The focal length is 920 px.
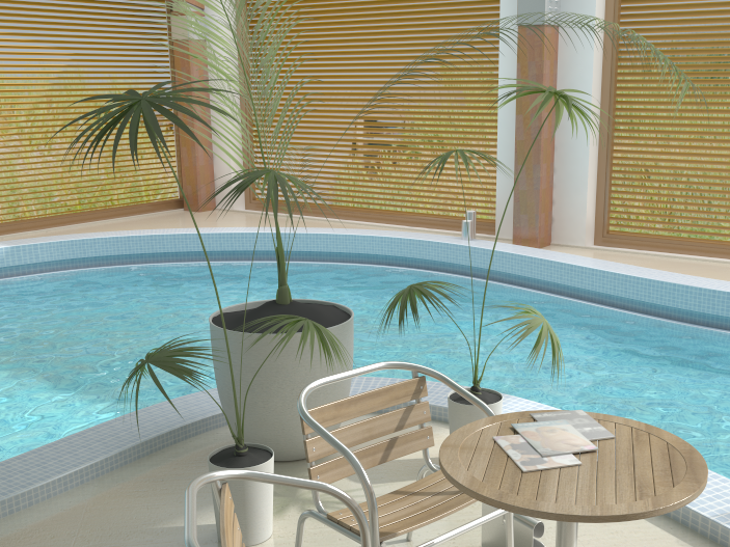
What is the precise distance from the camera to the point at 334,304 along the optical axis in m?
4.46

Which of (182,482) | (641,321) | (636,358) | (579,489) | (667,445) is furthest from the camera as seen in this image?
(641,321)

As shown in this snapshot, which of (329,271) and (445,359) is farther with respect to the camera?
(329,271)

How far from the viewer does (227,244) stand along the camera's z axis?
1023 centimetres

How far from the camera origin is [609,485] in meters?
2.23

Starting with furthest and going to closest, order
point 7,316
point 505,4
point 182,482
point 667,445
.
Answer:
point 505,4
point 7,316
point 182,482
point 667,445

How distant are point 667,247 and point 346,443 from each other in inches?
270

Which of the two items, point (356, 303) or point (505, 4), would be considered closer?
point (356, 303)

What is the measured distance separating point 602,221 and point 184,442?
617 cm

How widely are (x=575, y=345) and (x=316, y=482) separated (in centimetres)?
473

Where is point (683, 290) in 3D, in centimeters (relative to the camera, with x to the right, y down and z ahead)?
(258, 13, 734)

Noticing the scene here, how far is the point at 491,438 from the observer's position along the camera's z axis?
2.54 meters

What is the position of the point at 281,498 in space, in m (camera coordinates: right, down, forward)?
(-0.35, 0.94, 3.82)

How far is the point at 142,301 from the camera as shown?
27.9 ft

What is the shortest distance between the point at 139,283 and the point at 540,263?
12.9 ft

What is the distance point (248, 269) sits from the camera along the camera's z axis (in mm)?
9884

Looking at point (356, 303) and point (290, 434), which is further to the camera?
point (356, 303)

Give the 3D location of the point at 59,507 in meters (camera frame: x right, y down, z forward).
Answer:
(-1.25, 0.96, 3.79)

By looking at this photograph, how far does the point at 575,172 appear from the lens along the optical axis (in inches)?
367

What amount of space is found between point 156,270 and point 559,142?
14.5 feet

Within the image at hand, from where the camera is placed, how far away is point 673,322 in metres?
7.45

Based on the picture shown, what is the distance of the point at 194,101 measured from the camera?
9.55 feet

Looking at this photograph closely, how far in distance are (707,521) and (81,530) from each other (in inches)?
94.7
